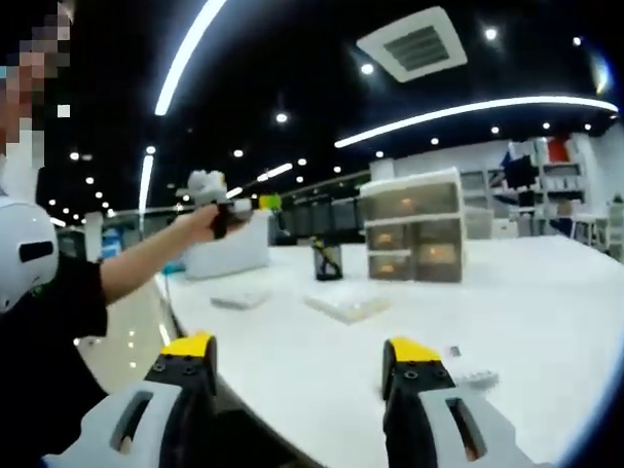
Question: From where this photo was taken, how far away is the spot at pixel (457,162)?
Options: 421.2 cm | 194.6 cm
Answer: 421.2 cm

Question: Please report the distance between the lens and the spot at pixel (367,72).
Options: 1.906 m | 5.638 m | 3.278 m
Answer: 1.906 m

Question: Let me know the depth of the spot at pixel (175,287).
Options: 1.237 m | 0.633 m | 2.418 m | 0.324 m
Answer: 0.633 m

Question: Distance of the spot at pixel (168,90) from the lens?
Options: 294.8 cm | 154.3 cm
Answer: 154.3 cm

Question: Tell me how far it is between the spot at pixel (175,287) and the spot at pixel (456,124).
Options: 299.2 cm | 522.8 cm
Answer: 522.8 cm

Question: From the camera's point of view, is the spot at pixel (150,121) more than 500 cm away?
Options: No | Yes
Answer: No

